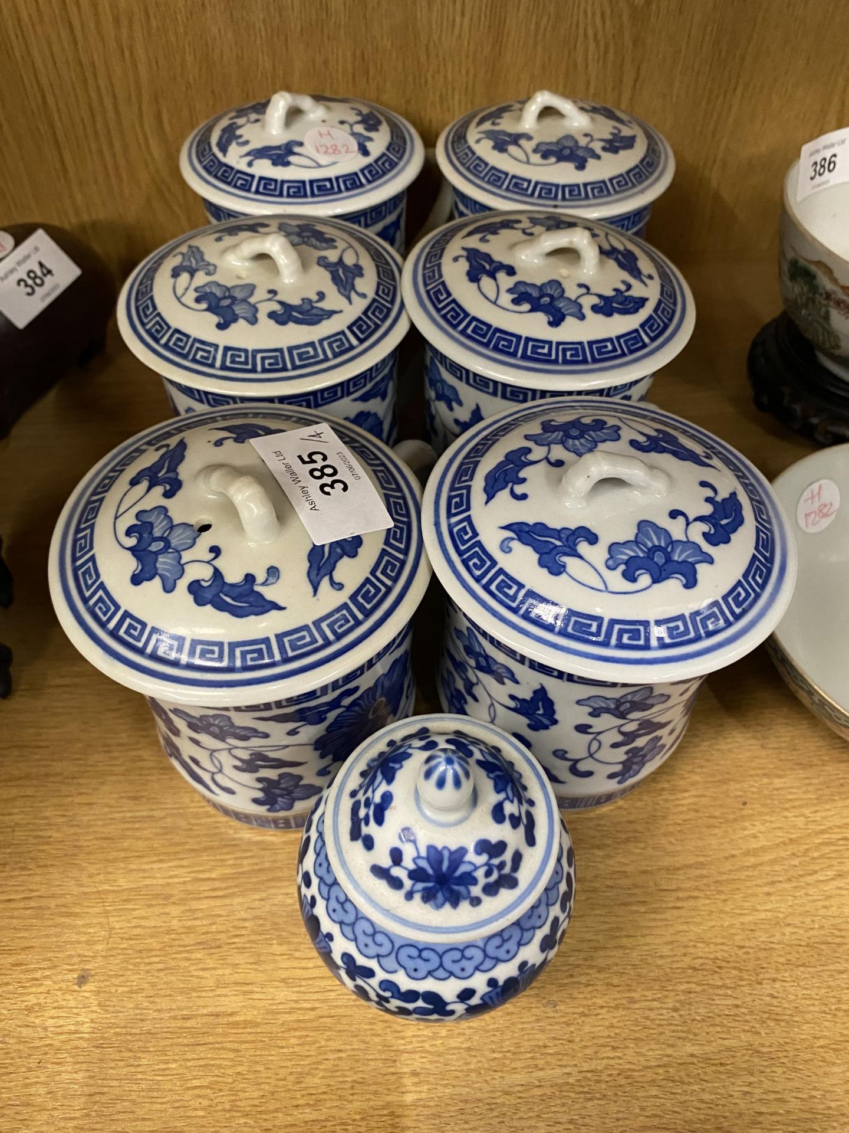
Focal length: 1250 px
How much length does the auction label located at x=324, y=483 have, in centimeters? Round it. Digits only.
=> 3
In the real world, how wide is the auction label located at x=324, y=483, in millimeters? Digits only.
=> 20
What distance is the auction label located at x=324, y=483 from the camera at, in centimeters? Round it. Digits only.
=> 32
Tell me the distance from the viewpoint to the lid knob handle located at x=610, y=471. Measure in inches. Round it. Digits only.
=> 12
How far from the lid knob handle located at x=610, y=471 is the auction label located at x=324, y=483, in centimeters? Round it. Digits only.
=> 7
